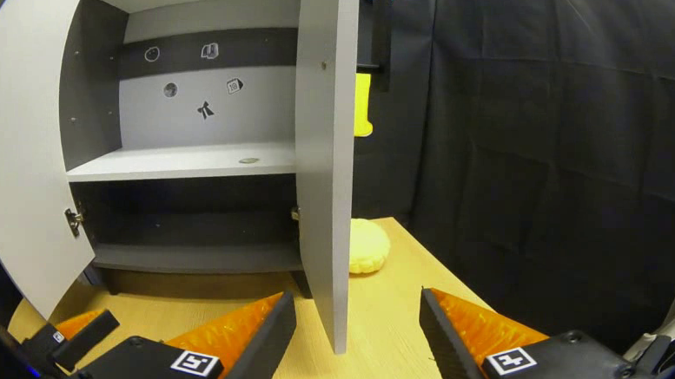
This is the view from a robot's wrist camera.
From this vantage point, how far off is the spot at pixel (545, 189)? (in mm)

690 millimetres from the camera.

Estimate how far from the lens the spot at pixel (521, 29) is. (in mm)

Estimated at 632 millimetres.

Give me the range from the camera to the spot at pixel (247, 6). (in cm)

Approximately 51.1 centimetres.

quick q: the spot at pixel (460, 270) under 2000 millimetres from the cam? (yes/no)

yes

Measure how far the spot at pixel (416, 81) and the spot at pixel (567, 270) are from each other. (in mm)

That's roughly 1002 millimetres.

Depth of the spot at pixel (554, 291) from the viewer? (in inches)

26.0 inches or so.

